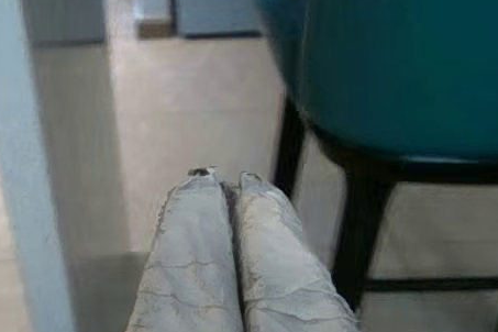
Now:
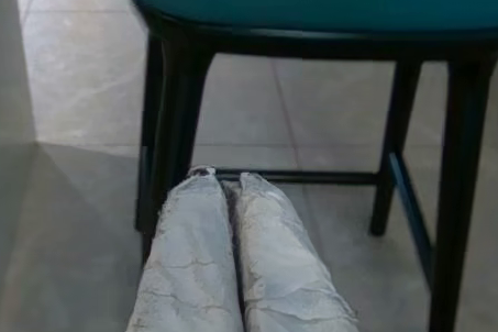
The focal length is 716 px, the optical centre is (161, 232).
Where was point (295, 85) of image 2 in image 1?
hidden
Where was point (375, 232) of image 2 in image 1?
out of view
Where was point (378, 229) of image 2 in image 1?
out of view
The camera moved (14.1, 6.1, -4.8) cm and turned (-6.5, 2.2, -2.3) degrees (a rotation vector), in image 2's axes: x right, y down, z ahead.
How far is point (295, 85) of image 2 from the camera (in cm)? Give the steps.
In image 1: hidden, so can't triangulate
Depth ~ 167.1 cm
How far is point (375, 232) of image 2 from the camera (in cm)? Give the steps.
In image 1: out of view, so can't triangulate
Depth ~ 127.2 cm
